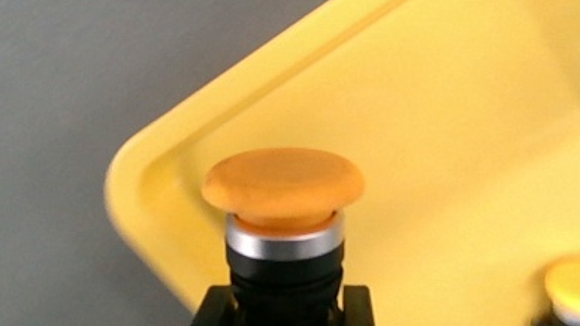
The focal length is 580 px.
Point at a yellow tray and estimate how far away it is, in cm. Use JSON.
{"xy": [523, 84], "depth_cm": 27.5}
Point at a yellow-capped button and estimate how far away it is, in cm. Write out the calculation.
Pixel: (281, 189)
Opposite edges: (202, 189), (362, 189)
Size in pixels = 362 - 202 = 160 px
Actual size ≈ 3.8 cm
Depth = focal length · actual size / size in pixels = 580 · 3.8 / 160 = 13.8 cm
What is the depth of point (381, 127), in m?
0.28
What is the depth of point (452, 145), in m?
0.29
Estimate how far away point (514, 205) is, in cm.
29.8
